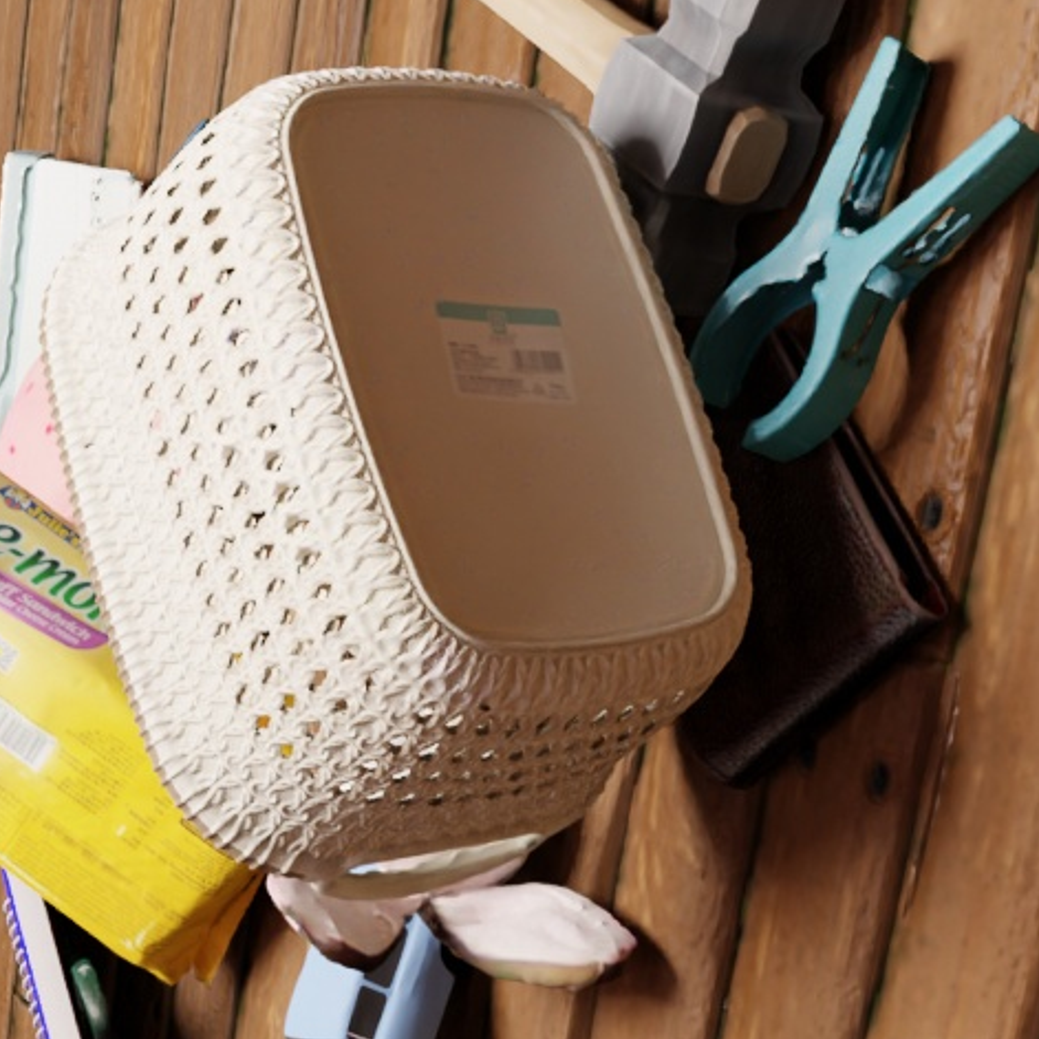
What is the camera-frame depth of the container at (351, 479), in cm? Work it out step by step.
Opposite edges: (283, 75), (503, 841)
True span parallel to the image plane ≈ 25.0 cm
Span in pixels = √((503 − 283)² + (841 − 75)²) = 797 px
Focal length ≈ 2020 px
Distance from the camera = focal length × true span ÷ span in pixels = 2020 × 25.0 ÷ 797 = 63.4 cm
